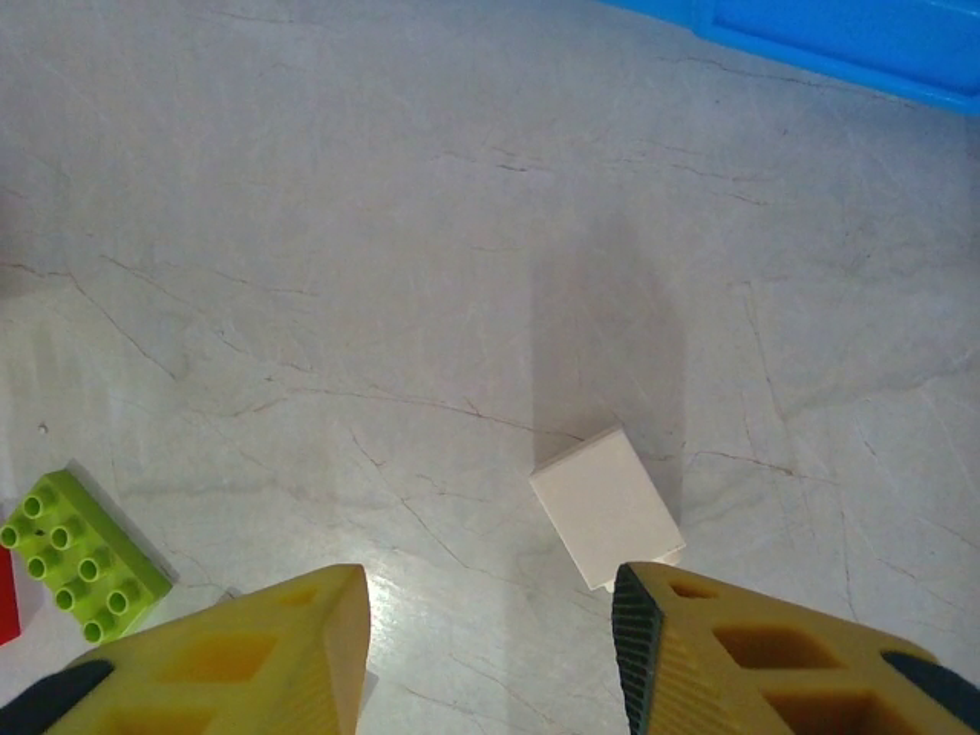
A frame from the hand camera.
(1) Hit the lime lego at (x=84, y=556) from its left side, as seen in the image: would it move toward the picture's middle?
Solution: yes
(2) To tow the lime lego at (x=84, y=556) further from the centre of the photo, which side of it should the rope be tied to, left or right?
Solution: left
